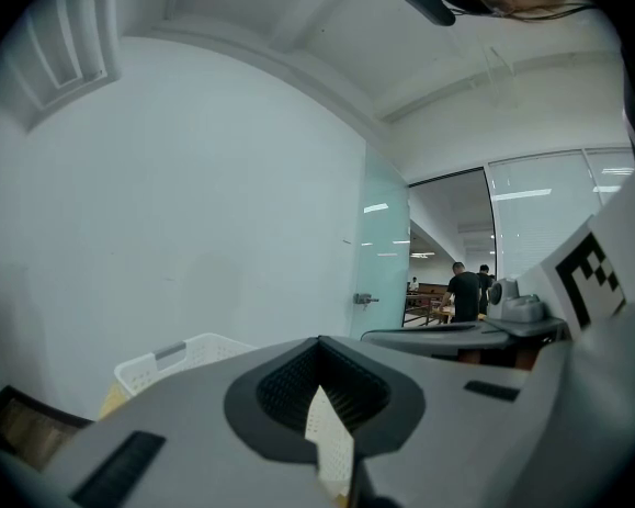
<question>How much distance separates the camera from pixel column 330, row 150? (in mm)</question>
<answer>1133 millimeters</answer>
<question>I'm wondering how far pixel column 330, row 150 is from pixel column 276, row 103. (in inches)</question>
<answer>20 inches</answer>
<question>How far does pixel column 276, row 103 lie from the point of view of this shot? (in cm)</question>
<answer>86 centimeters</answer>
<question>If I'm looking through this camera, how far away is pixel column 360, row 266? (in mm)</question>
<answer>1185 millimeters</answer>
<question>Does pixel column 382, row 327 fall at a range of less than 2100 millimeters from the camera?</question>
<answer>Yes</answer>
